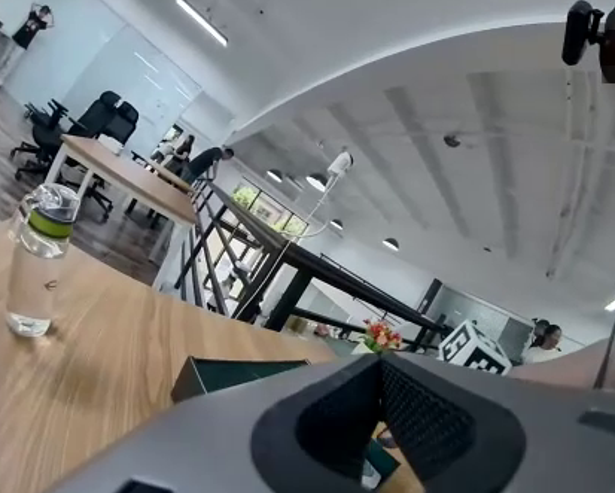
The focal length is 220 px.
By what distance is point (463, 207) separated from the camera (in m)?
4.355

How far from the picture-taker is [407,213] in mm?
6672

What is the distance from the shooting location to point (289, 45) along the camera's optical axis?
3130mm

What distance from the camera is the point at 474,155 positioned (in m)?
2.813

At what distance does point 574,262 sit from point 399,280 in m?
5.008

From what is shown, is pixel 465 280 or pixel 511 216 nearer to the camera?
pixel 511 216

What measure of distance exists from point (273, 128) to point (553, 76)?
22.314 feet

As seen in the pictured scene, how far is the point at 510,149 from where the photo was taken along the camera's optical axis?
213.1 cm

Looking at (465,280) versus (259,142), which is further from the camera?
(259,142)

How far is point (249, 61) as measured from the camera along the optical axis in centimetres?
397.2

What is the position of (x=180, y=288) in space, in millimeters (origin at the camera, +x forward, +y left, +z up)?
(1781, 1014, -326)

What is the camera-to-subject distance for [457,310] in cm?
597.0

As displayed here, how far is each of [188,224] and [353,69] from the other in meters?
1.479

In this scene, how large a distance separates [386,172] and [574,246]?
4452mm

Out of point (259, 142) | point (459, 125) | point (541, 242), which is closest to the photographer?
point (459, 125)

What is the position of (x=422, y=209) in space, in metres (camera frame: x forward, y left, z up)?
(5.933, -3.309, 1.106)

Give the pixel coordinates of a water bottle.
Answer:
(37, 261)

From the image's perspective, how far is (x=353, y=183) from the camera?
691.1 centimetres
